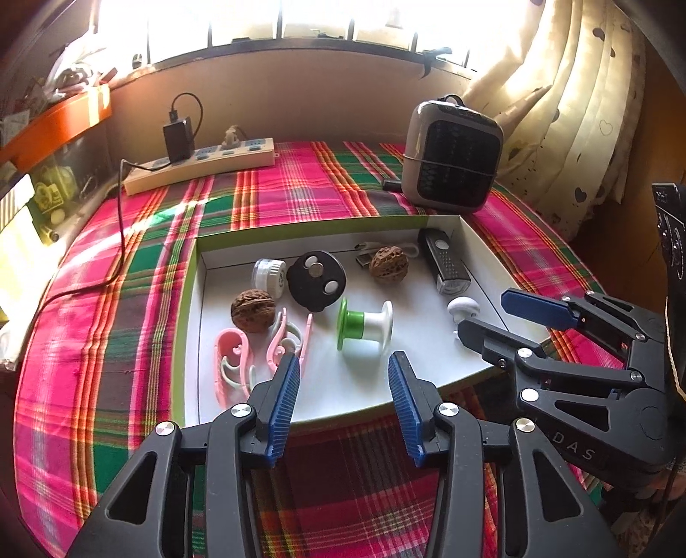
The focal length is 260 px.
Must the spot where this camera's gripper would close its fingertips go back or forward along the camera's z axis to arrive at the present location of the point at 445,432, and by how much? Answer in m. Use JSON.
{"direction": "back", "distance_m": 0.060}

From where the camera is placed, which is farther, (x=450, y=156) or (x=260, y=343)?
(x=450, y=156)

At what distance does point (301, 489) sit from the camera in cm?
11.2

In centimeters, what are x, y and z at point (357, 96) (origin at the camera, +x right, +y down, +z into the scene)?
(2.9, -39.6, 42.9)

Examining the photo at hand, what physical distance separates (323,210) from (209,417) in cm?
22.9

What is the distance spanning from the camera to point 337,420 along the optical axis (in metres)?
0.113

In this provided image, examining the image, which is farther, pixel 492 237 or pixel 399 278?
pixel 492 237

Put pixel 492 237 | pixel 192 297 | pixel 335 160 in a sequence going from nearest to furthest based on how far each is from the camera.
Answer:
pixel 192 297 < pixel 492 237 < pixel 335 160

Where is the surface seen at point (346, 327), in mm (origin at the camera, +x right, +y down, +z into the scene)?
(2, 21, 154)

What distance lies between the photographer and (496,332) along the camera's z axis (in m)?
0.120

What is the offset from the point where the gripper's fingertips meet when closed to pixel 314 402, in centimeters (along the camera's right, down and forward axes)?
(-1.6, 3.0, 1.4)

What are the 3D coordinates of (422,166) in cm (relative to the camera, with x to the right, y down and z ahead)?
(8.8, -13.8, 26.0)

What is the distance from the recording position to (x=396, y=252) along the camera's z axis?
0.195 m

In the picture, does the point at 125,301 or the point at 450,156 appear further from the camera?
the point at 450,156

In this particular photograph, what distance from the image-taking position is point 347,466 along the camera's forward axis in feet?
0.403

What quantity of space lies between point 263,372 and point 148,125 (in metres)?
0.563

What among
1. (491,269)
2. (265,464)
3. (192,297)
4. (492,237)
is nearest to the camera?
(265,464)

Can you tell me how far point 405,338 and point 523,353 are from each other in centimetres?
9.0

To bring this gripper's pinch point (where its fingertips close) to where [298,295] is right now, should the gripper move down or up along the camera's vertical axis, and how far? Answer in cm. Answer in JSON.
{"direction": "up", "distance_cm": 3.2}

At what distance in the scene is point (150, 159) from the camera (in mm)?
403

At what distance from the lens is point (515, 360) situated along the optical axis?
10.0 cm

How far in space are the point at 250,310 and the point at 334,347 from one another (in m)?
0.059

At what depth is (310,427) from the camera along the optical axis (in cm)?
11.4

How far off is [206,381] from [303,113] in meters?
0.506

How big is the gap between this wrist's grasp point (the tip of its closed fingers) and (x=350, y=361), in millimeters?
36

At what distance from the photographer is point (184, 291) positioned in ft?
0.474

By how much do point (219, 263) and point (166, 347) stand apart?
0.083 metres
